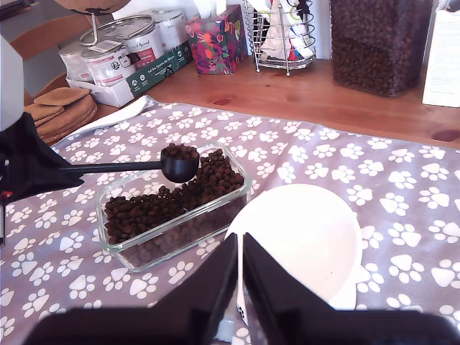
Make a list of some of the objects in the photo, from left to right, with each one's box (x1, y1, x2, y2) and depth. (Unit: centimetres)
1. brown coaster: [34, 88, 90, 106], 76.6 cm
2. brown coaster: [37, 95, 95, 137], 73.8 cm
3. white tin can: [58, 41, 93, 82], 77.3 cm
4. cardboard tray: [66, 42, 193, 107], 75.8 cm
5. white tin can: [81, 40, 136, 86], 73.2 cm
6. clear kibble container: [96, 143, 252, 272], 37.0 cm
7. white tin can: [126, 24, 165, 70], 77.5 cm
8. white tin can: [155, 10, 188, 52], 81.6 cm
9. floral tissue box: [186, 5, 247, 74], 73.9 cm
10. white bowl: [226, 184, 362, 308], 31.6 cm
11. wire basket: [244, 0, 316, 76], 70.5 cm
12. rectangular glass container: [330, 0, 433, 96], 53.1 cm
13. white paper card: [423, 10, 460, 108], 50.1 cm

